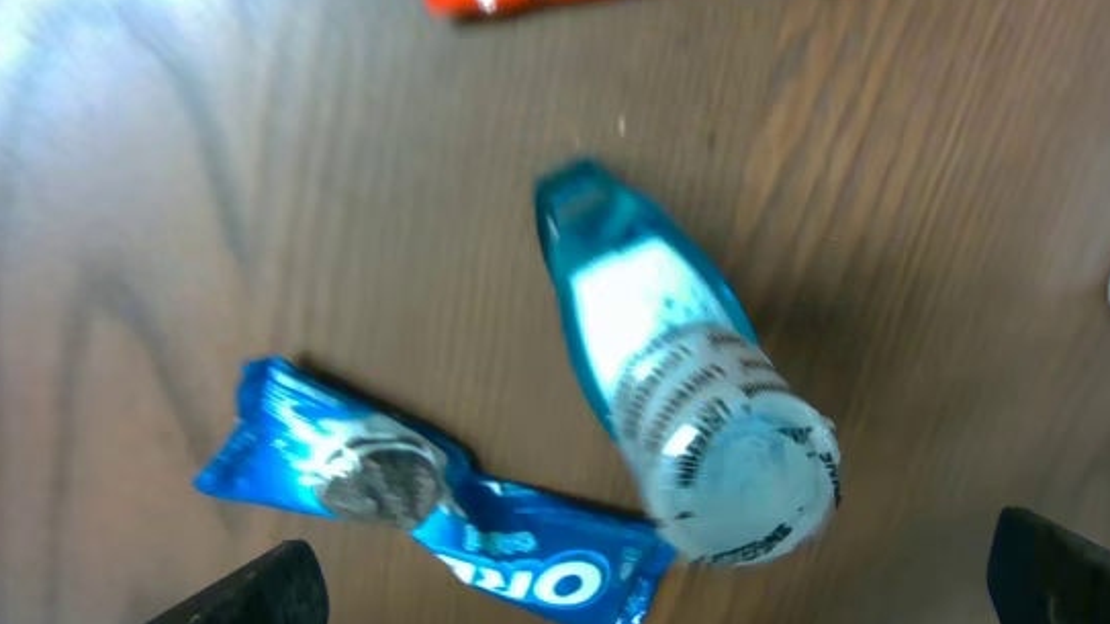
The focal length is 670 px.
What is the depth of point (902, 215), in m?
0.281
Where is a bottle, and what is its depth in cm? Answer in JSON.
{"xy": [726, 442], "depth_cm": 9.9}
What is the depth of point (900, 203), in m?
0.279
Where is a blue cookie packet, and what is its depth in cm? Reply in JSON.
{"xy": [330, 457], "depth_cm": 23.6}
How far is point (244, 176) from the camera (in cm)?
22.8
